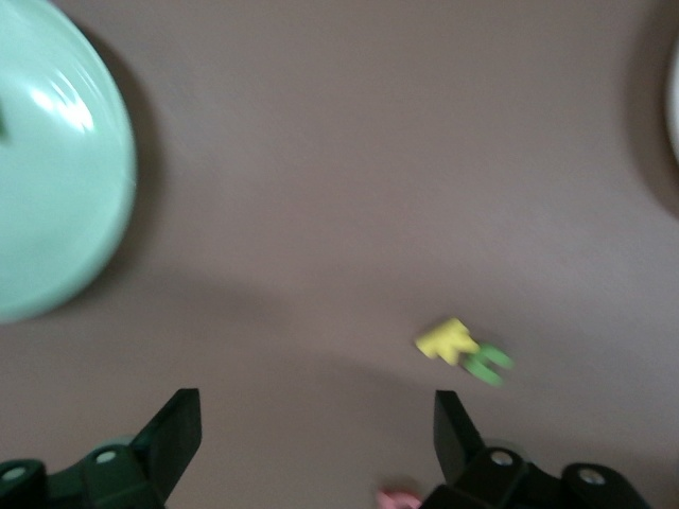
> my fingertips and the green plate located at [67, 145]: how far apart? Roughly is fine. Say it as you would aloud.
twenty-three centimetres
